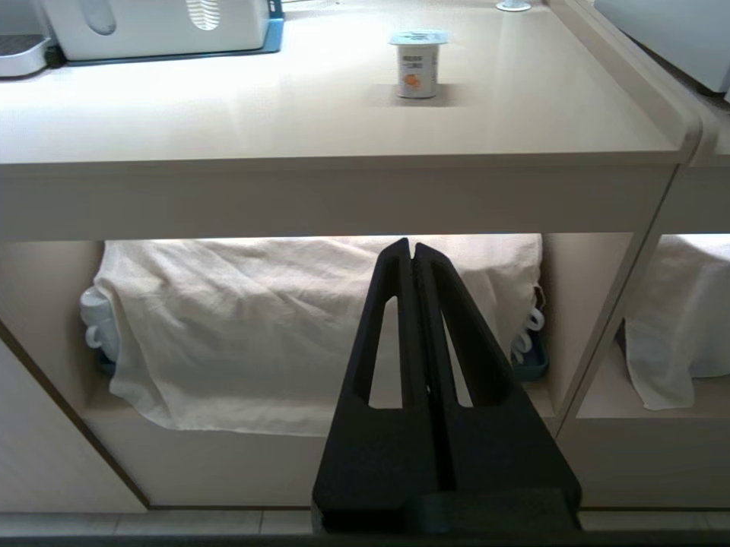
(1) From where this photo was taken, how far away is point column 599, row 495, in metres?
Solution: 1.019 metres
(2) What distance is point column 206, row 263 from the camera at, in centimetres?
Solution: 83.6 centimetres
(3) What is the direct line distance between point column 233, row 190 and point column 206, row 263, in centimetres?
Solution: 36.1 centimetres
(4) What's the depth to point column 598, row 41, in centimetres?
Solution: 64.1 centimetres
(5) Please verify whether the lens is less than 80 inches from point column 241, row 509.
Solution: yes
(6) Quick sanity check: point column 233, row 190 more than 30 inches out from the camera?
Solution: no
